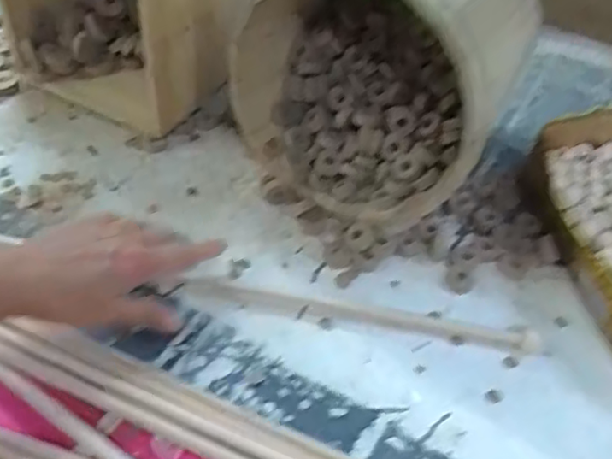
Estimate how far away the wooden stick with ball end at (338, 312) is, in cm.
51.3
